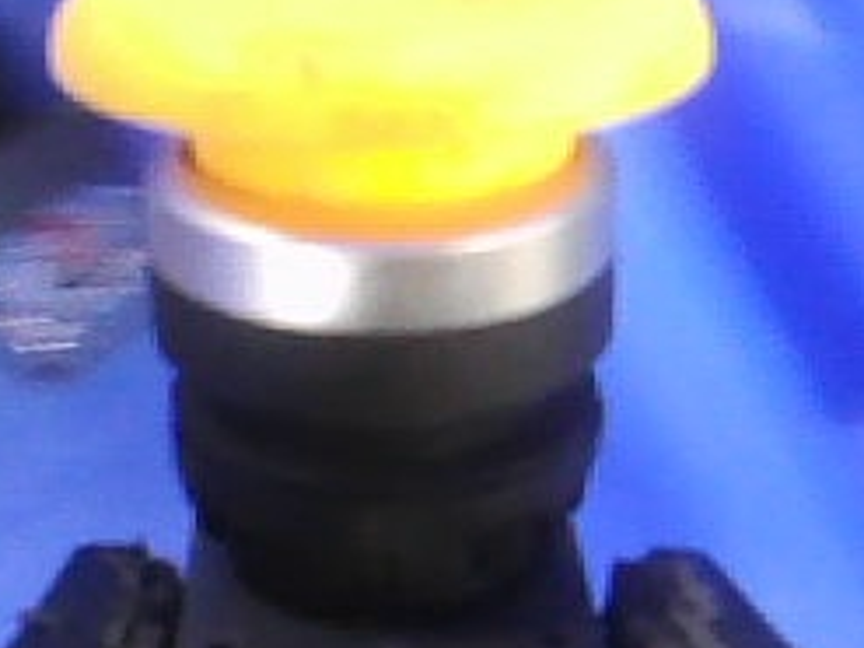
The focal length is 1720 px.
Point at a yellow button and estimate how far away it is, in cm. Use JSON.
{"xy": [365, 71], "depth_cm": 9.8}
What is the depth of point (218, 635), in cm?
11.1
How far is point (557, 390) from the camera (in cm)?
11.2
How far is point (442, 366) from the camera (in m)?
0.104
